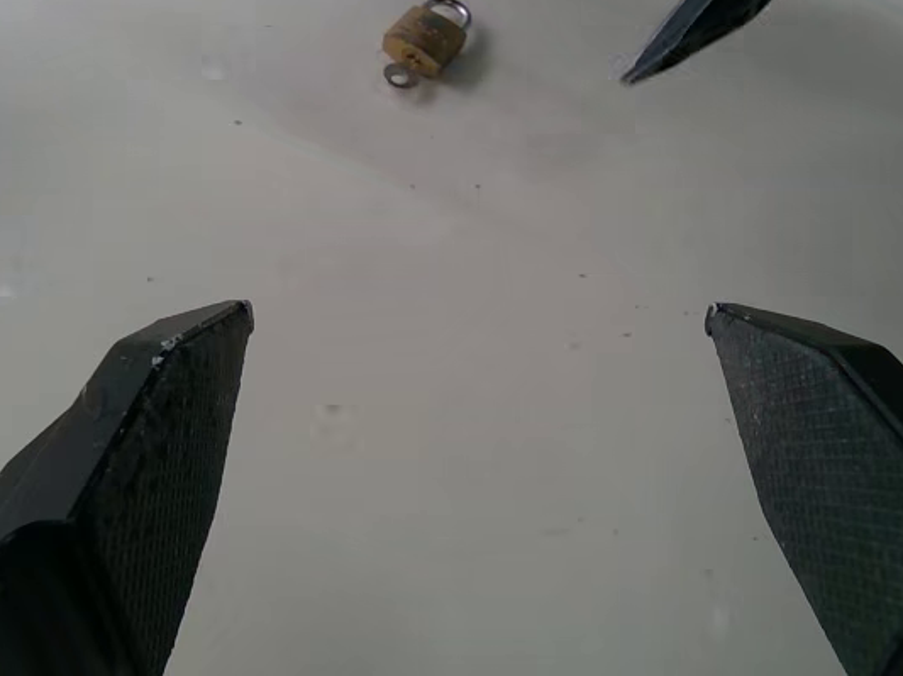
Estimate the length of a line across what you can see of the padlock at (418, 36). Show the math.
True span: about 2.3 cm
Edge pixels: (400, 18), (446, 64)
Apparent span = sqrt((446 - 400)^2 + (64 - 18)^2) = 65 px
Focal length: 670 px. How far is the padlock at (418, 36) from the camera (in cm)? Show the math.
Distance = focal length * true span / apparent span = 670 * 2.3 / 65 = 23.7 cm
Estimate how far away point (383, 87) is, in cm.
22.3
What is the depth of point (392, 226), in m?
0.191
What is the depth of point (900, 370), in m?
0.071
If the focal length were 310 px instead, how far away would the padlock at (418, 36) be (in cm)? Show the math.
Distance = focal length * true span / apparent span = 310 * 2.3 / 65 = 11.0 cm
